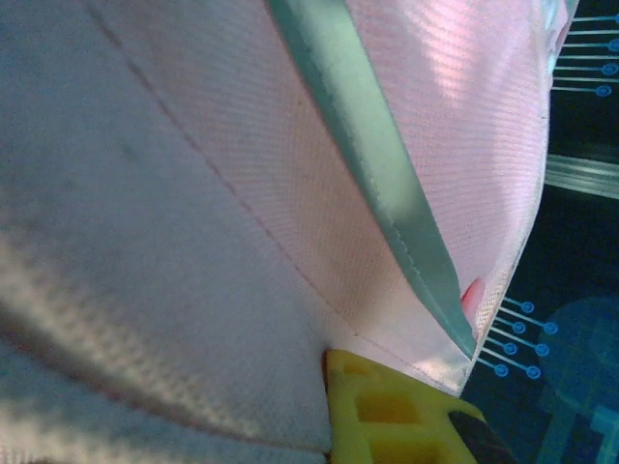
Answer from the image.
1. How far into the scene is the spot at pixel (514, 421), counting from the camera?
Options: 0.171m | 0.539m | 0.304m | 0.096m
0.539m
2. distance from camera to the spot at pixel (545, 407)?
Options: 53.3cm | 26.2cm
53.3cm
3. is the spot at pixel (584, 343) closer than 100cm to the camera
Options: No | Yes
Yes
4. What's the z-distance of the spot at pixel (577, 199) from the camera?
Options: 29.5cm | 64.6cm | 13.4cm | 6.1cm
64.6cm
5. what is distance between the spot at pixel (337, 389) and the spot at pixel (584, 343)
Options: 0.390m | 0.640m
0.640m
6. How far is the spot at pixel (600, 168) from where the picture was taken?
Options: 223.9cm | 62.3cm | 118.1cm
62.3cm
